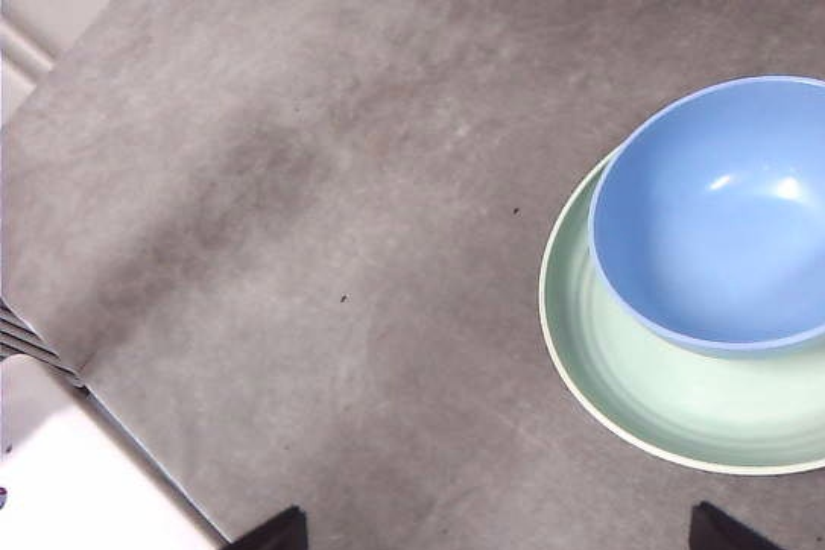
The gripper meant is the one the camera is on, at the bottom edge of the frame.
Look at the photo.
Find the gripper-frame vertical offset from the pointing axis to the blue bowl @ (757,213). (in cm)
Estimate: 1.6 centimetres up.
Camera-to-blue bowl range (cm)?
It's about 35.3 centimetres away.
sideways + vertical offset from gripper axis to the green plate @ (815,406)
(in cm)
The gripper should go 14.2 centimetres right and 5.8 centimetres down.
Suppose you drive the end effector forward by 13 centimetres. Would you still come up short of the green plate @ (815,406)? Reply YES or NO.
YES.
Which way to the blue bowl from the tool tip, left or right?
Right.
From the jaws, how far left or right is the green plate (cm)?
14.2 centimetres right or so.
